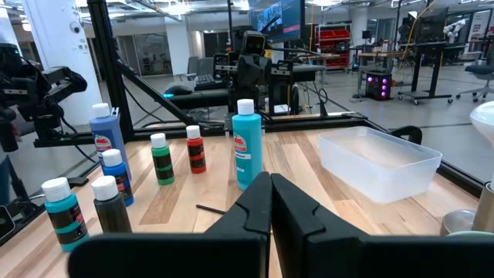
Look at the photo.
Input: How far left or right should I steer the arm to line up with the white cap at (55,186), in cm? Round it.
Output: Left 25 cm
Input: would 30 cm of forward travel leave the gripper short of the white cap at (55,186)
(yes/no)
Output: No
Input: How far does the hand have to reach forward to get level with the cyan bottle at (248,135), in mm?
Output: 288 mm
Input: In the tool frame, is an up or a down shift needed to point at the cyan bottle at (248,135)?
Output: Down
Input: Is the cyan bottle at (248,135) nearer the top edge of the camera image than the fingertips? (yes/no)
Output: Yes
